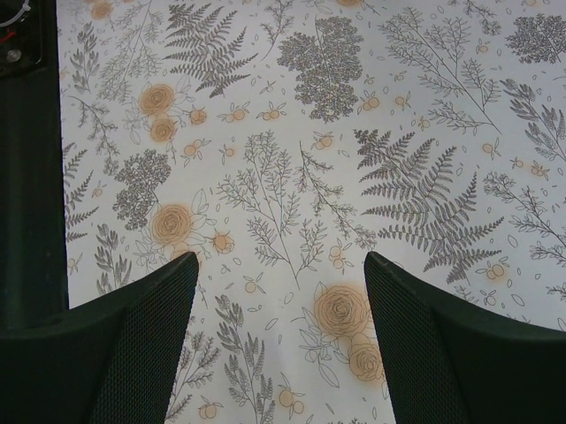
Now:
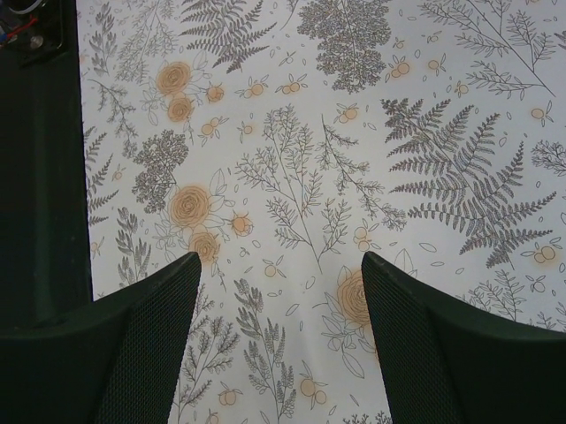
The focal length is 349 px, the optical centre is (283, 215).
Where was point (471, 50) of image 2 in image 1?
[432, 90]
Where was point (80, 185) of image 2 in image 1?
[57, 200]
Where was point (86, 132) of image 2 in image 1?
[65, 148]
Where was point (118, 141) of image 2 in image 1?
[99, 159]
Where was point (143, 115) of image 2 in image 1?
[125, 134]
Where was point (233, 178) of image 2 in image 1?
[214, 198]
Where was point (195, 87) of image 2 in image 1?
[179, 109]
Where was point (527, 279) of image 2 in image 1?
[481, 294]
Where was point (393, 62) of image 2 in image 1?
[365, 96]
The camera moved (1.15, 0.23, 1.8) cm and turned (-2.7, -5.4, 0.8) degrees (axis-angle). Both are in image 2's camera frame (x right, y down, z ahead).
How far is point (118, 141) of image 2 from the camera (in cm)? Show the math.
In image 1: (99, 159)
Lens distortion: small
Without the rotation = (99, 159) rotated by (2.7, 5.4, -0.8) degrees = (137, 147)
Disparity in x = 137 - 118 = 19 px
Pixels from centre = 137 - 283 = -146 px
Depth = (focal length * move right - pixels from centre * move ahead) / disparity = (349 * 1.15 - (-146) * 1.8) / 19 = (401.35 - (-262.8)) / 19 = 664.15 / 19 = 35.0 cm
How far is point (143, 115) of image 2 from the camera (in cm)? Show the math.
In image 1: (125, 134)
Lens distortion: small
Without the rotation = (125, 134) rotated by (2.7, 5.4, -0.8) degrees = (160, 122)
Disparity in x = 160 - 143 = 17 px
Pixels from centre = 160 - 283 = -123 px
Depth = (focal length * move right - pixels from centre * move ahead) / disparity = (349 * 1.15 - (-123) * 1.8) / 17 = (401.35 - (-221.4)) / 17 = 622.75 / 17 = 36.6 cm
